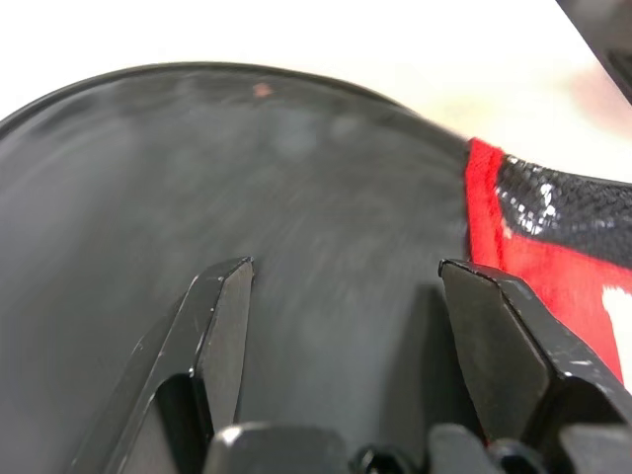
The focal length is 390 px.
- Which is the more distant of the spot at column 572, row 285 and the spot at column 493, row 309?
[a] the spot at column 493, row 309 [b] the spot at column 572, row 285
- [b] the spot at column 572, row 285
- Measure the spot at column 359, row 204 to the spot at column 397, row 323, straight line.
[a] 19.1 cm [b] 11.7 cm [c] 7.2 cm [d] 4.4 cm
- [d] 4.4 cm
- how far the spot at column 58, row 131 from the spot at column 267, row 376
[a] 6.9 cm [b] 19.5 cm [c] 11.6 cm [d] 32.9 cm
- [c] 11.6 cm
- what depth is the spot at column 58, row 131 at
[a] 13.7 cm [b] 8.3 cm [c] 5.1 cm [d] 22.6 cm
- [a] 13.7 cm
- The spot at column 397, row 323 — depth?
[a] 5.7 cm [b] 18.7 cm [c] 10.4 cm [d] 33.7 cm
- [c] 10.4 cm
